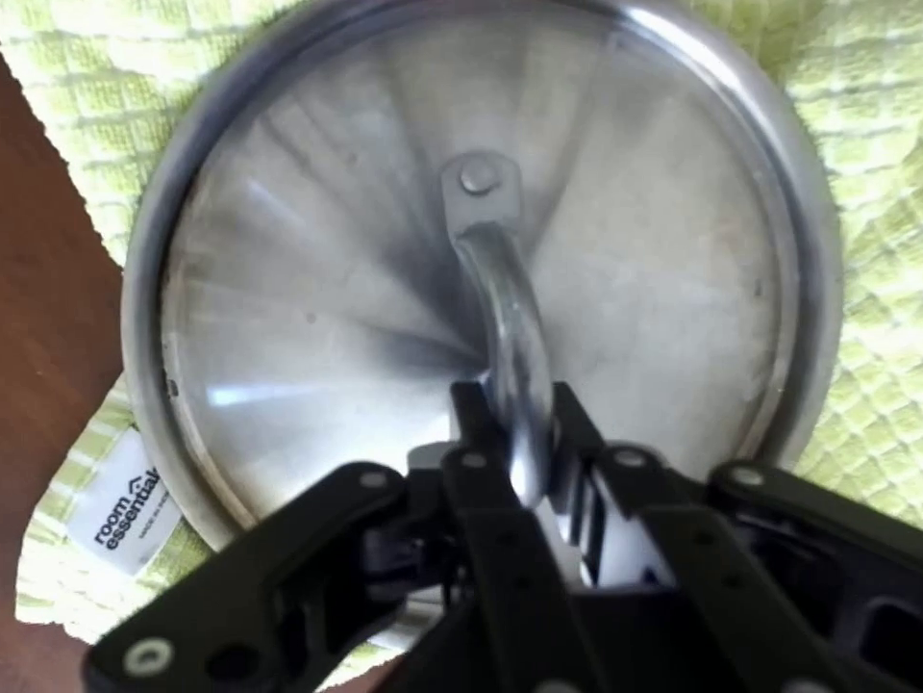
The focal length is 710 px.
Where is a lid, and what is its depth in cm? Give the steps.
Position in the image: (315, 343)
Opposite edges: (126, 294), (827, 195)
Span in the image = √((827 − 126)² + (294 − 195)²) = 708 px
Physical span ≈ 18.3 cm
Distance from the camera = focal length × physical span ÷ span in the image = 710 × 18.3 ÷ 708 = 18.4 cm
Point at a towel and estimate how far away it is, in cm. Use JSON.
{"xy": [884, 65], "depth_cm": 16.6}
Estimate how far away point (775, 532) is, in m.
0.111
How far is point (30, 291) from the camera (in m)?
0.200
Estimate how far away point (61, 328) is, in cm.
20.4
